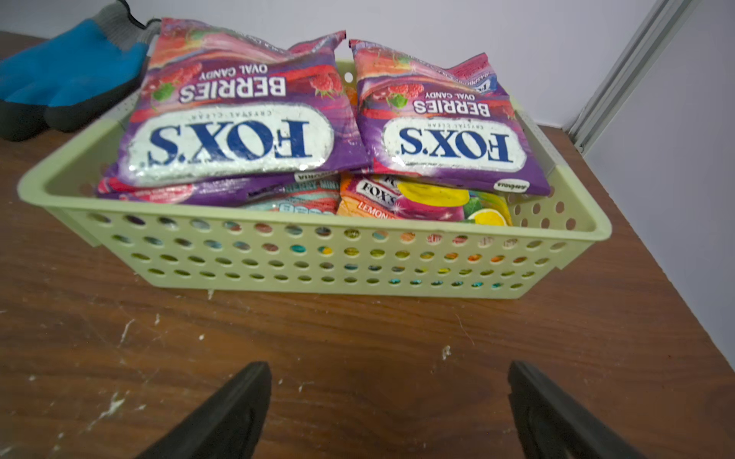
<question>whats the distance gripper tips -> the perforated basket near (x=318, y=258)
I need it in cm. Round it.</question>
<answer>Approx. 8 centimetres.</answer>
